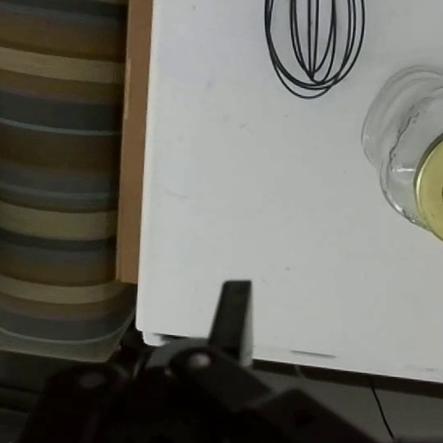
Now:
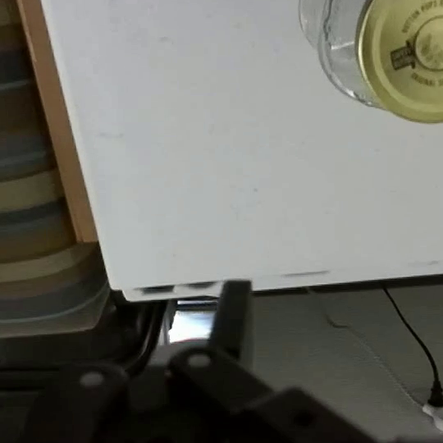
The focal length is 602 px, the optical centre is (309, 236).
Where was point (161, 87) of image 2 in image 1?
[229, 164]
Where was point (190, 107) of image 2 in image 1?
[250, 185]
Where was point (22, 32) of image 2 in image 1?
[122, 92]
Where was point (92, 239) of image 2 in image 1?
[130, 280]
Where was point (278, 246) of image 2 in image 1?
[295, 323]
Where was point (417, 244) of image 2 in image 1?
[420, 348]
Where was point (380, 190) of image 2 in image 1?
[397, 293]
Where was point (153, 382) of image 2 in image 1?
on the gripper
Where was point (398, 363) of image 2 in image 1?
out of view
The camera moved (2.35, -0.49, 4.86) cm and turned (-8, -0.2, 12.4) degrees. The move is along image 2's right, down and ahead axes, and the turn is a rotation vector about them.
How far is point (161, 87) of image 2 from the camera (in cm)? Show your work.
In image 1: (229, 164)
Lens distortion: small
Without the rotation = (229, 164) rotated by (8, 0.2, -12.4) degrees = (206, 97)
Parallax in x = 206 - 161 = 45 px
Pixels from centre = 206 - 309 = -103 px
Depth = (focal length * move right - pixels from centre * move ahead) / parallax = (602 * 2.35 - (-103) * 4.86) / 45 = (1414.7 - (-500.58)) / 45 = 1915.28 / 45 = 42.6 cm
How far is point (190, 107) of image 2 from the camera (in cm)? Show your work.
In image 1: (250, 185)
Lens distortion: small
Without the rotation = (250, 185) rotated by (8, 0.2, -12.4) degrees = (232, 114)
Parallax in x = 232 - 190 = 42 px
Pixels from centre = 232 - 309 = -77 px
Depth = (focal length * move right - pixels from centre * move ahead) / parallax = (602 * 2.35 - (-77) * 4.86) / 42 = (1414.7 - (-374.22)) / 42 = 1788.92 / 42 = 42.6 cm
